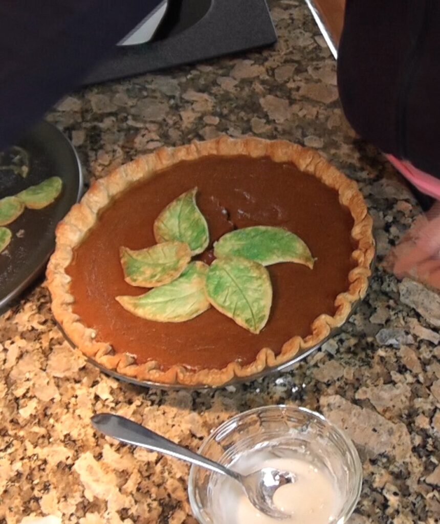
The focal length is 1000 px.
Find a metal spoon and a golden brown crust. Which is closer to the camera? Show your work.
Metal spoon: pixel (157, 442), depth: about 67.4 cm
Golden brown crust: pixel (151, 168), depth: about 83.8 cm
Depths: 67.4 < 83.8
Answer: metal spoon
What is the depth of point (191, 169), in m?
0.837
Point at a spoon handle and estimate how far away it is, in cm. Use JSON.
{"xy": [152, 441], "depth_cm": 67.5}
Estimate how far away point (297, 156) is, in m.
0.816
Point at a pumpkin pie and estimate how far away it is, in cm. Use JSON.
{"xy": [225, 210], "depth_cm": 80.6}
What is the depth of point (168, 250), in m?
0.781
